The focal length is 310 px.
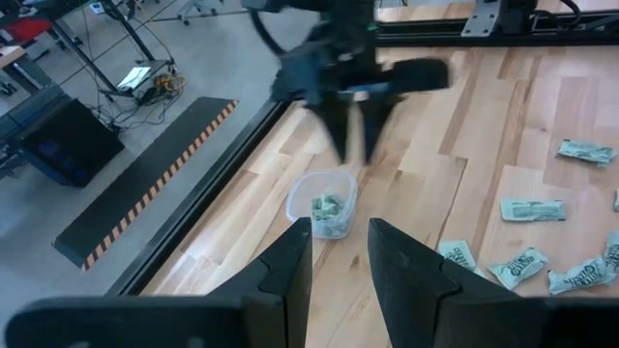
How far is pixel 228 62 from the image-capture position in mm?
3014

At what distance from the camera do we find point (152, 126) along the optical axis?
2.640m

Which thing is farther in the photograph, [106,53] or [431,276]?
[106,53]

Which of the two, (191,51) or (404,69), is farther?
(191,51)

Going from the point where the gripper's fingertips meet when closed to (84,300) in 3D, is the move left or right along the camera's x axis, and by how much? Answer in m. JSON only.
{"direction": "left", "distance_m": 0.036}

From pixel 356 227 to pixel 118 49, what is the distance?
14.957 feet

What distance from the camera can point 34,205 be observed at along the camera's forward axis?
2.416 metres

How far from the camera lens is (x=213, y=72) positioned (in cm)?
297.3

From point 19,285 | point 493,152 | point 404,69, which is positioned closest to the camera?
point 404,69

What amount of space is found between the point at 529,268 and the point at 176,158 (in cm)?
222.3

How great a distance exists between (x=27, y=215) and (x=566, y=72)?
3201 millimetres

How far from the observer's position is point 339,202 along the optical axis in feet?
1.325

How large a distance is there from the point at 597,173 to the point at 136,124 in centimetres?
307.9

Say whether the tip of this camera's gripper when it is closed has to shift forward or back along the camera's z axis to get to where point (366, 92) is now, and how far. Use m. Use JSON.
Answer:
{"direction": "forward", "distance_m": 0.211}

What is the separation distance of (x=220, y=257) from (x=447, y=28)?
617 mm

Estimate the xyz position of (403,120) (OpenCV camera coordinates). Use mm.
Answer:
(152, -94, 519)

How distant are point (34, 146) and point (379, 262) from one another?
265.0cm

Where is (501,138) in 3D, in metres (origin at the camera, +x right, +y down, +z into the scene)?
(0.266, -0.054, 0.437)

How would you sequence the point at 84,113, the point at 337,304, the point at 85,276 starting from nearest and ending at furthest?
the point at 337,304 < the point at 85,276 < the point at 84,113

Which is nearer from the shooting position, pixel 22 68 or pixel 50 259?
pixel 50 259

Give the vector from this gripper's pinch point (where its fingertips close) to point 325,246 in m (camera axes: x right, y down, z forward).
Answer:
(0.007, 0.072, 0.305)

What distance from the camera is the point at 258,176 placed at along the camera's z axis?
1.775 feet

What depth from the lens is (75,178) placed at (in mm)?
2249

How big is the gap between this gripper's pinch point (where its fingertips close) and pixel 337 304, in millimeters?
282

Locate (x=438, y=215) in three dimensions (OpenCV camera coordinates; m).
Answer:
(0.159, 0.048, 0.392)

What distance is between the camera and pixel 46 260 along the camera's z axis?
194.8 cm

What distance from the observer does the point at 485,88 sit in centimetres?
50.9
